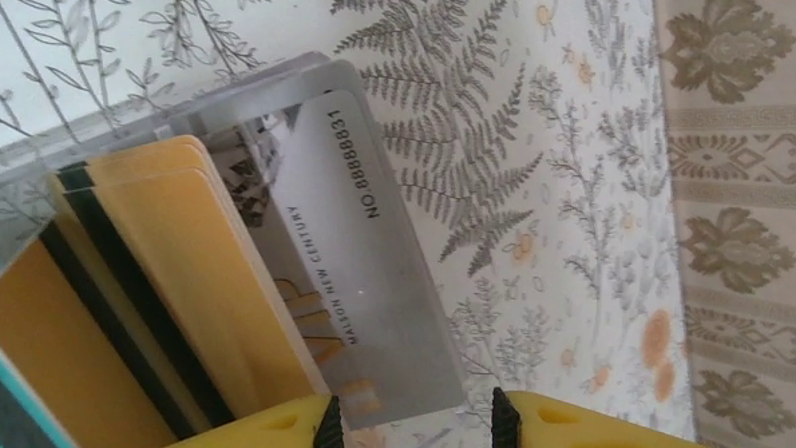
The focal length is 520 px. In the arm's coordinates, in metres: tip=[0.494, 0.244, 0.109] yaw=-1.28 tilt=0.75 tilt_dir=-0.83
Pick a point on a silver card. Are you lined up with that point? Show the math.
Silver card: pixel (369, 285)
Where the gripper would land, going straight down: (303, 350)
Gap right in the image ≈ 0.011 m
Gap up in the image ≈ 0.016 m
Image right, in the arm's axes = (cos(yaw), sin(yaw)) = (cos(-1.28), sin(-1.28)) = (0.287, -0.958)
Image up, in the arm's axes = (-sin(yaw), cos(yaw)) = (0.958, 0.287)
Move = gap right * image right + gap up * image up = 0.011 * (0.287, -0.958) + 0.016 * (0.958, 0.287) = (0.018, -0.006) m
Goal = tip + move = (0.494, 0.244) + (0.018, -0.006) = (0.512, 0.238) m
Length of the move = sqrt(0.018^2 + (-0.006)^2) = 0.019 m
Lined up (within 0.02 m)? 0.019 < 0.02, so yes
